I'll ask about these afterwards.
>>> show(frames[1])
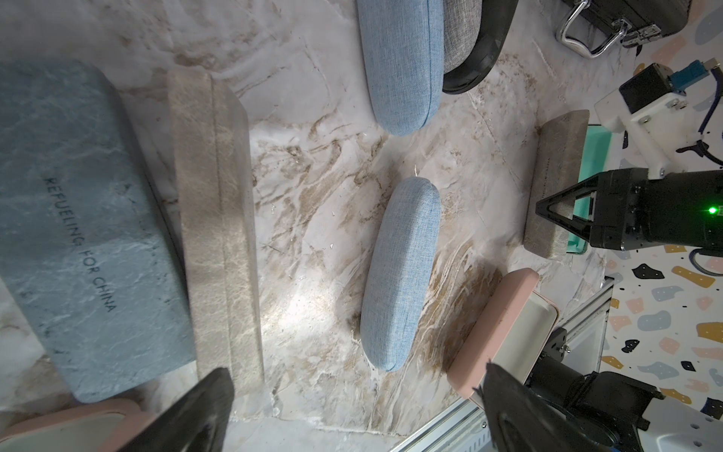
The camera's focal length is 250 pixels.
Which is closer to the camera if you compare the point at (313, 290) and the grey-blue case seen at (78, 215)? grey-blue case seen at (78, 215)
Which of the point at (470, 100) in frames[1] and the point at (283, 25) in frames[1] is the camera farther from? point at (470, 100) in frames[1]
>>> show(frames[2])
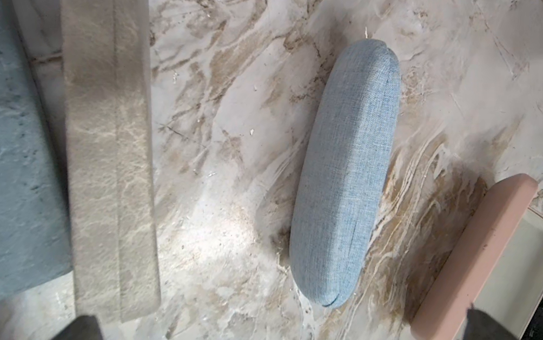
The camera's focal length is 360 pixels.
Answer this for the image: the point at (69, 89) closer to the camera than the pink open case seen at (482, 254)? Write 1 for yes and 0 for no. 1
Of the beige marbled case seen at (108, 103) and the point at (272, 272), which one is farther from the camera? point at (272, 272)
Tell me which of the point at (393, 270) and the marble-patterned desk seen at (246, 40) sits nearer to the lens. marble-patterned desk seen at (246, 40)
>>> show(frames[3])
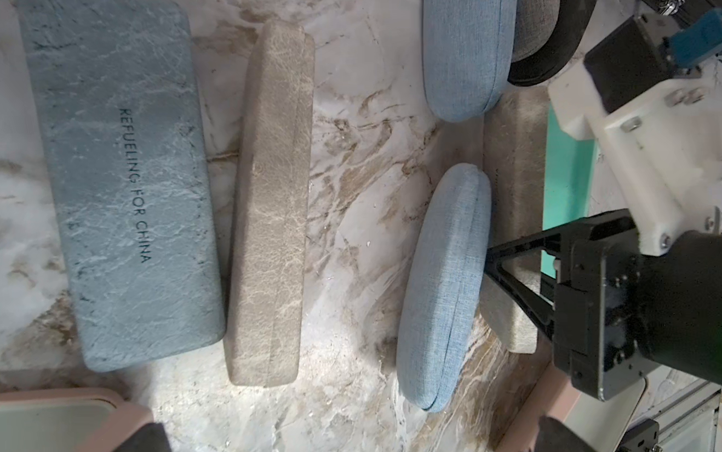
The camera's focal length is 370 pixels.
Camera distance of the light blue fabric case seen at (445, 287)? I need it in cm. 23.0
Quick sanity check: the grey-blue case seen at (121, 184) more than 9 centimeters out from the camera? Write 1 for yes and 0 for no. 1
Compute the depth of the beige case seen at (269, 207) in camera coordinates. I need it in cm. 16.6
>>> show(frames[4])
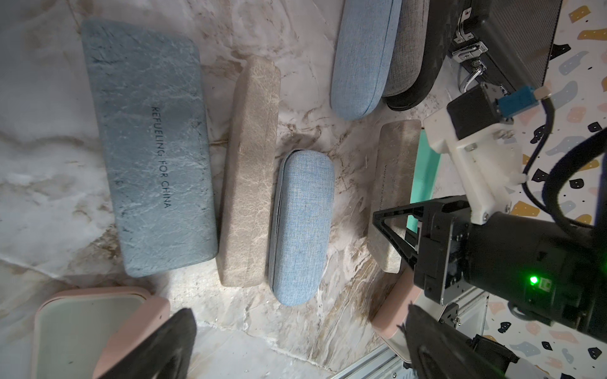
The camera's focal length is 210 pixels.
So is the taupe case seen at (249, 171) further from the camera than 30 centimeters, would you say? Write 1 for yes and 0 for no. 0
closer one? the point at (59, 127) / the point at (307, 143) point at (59, 127)
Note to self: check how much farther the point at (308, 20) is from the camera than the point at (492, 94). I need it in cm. 8.1
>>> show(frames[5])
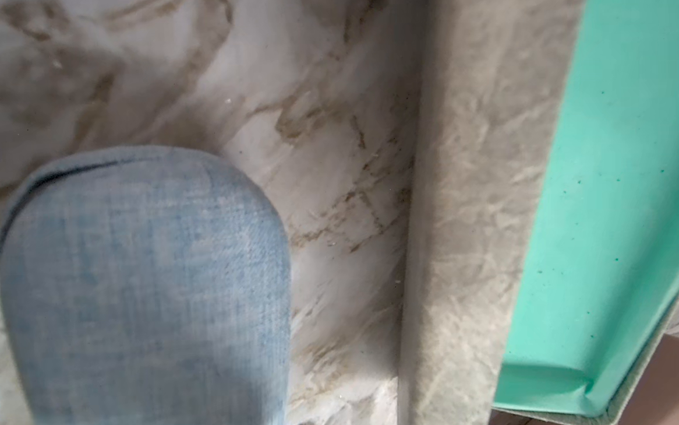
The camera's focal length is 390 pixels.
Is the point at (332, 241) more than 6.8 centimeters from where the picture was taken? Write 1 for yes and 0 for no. 1
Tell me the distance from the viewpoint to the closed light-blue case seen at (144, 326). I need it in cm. 7.1
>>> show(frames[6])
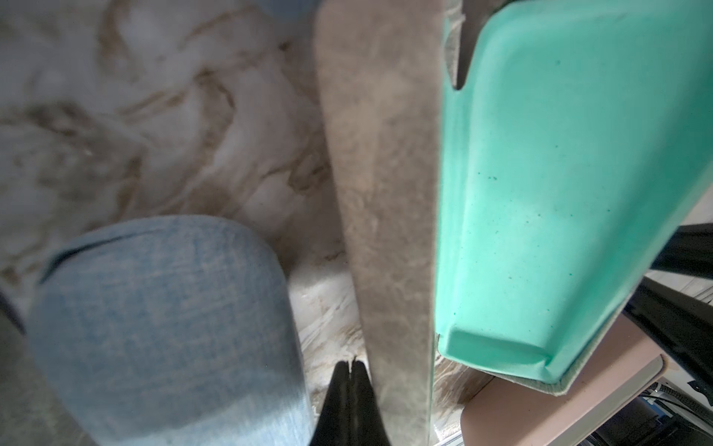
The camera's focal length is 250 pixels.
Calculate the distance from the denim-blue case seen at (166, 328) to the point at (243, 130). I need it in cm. 5.3
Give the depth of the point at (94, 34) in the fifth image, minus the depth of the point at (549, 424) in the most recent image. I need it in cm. -9.1
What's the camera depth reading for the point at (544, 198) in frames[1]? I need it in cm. 30.1
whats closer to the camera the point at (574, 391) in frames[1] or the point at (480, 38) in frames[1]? point at (480, 38) in frames[1]
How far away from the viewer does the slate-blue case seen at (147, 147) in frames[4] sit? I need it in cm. 14.8
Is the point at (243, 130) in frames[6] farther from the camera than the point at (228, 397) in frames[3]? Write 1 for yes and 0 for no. 0
